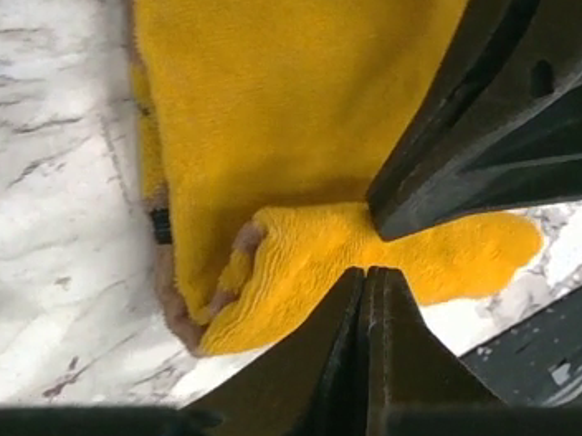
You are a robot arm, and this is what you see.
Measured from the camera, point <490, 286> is 27.8 cm away.
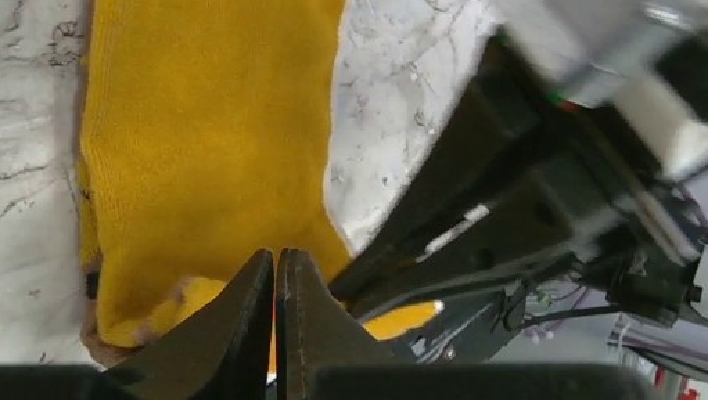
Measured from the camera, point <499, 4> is 12.1 cm away.
